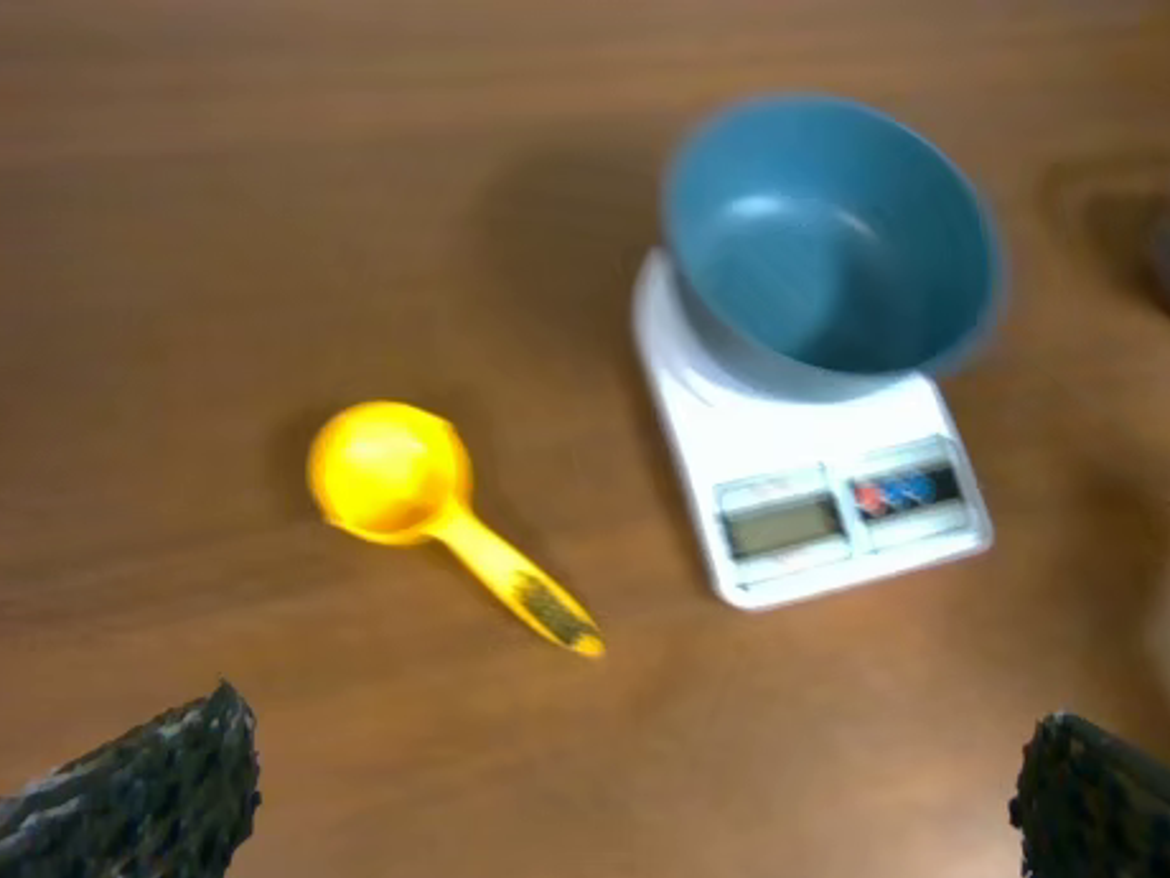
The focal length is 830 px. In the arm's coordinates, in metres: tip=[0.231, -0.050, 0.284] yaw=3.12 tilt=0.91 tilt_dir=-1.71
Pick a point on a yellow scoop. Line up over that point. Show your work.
Yellow scoop: pixel (387, 466)
Where the gripper would land: (547, 828)
Offset right in the picture ≈ -0.086 m
Offset up in the picture ≈ 0.156 m
Picture right, in the arm's axes = (cos(yaw), sin(yaw)) = (cos(3.12), sin(3.12)) = (-1.000, 0.022)
Picture up, in the arm's axes = (-sin(yaw), cos(yaw)) = (-0.022, -1.000)
Move = offset right × picture right + offset up × picture up = -0.086 × (-1.000, 0.022) + 0.156 × (-0.022, -1.000) = (0.083, -0.158) m
Goal = tip + move = (0.231, -0.050) + (0.083, -0.158) = (0.314, -0.208) m
Distance to move = √(0.083² + (-0.158)²) = 0.178 m
Lined up before moving (within 0.02 m)? 0.178 ≥ 0.02, so no
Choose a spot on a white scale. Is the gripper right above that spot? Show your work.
White scale: pixel (835, 497)
Where the gripper would land: (547, 828)
Offset right in the picture ≈ 0.139 m
Offset up in the picture ≈ 0.158 m
Picture right, in the arm's axes = (cos(yaw), sin(yaw)) = (cos(3.12), sin(3.12)) = (-1.000, 0.022)
Picture up, in the arm's axes = (-sin(yaw), cos(yaw)) = (-0.022, -1.000)
Move = offset right × picture right + offset up × picture up = 0.139 × (-1.000, 0.022) + 0.158 × (-0.022, -1.000) = (-0.142, -0.155) m
Goal = tip + move = (0.231, -0.050) + (-0.142, -0.155) = (0.089, -0.205) m
Distance to move = √((-0.142)² + (-0.155)²) = 0.210 m
Lined up (within 0.02 m)? 0.210 ≥ 0.02, so no
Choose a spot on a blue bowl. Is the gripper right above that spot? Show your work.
Blue bowl: pixel (830, 232)
Where the gripper would land: (547, 828)
Offset right in the picture ≈ 0.139 m
Offset up in the picture ≈ 0.308 m
Picture right, in the arm's axes = (cos(yaw), sin(yaw)) = (cos(3.12), sin(3.12)) = (-1.000, 0.022)
Picture up, in the arm's axes = (-sin(yaw), cos(yaw)) = (-0.022, -1.000)
Move = offset right × picture right + offset up × picture up = 0.139 × (-1.000, 0.022) + 0.308 × (-0.022, -1.000) = (-0.146, -0.305) m
Goal = tip + move = (0.231, -0.050) + (-0.146, -0.305) = (0.085, -0.355) m
Distance to move = √((-0.146)² + (-0.305)²) = 0.338 m
Lined up (within 0.02 m)? 0.338 ≥ 0.02, so no
